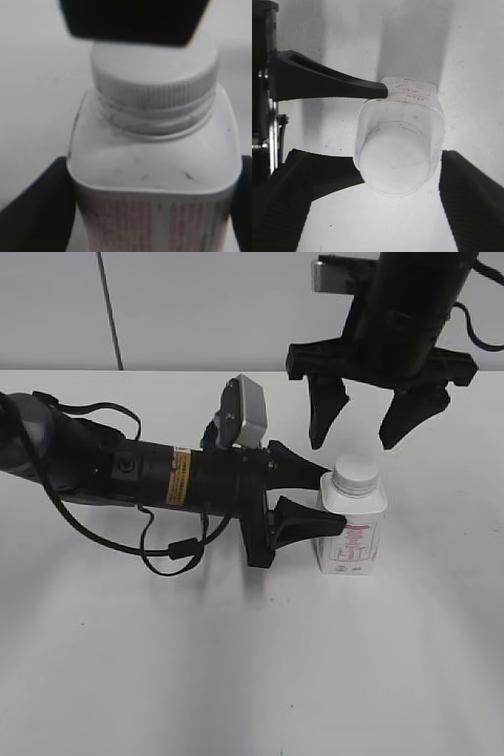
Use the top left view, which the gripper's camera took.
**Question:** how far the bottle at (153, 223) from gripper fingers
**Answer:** It's 2.0 centimetres.

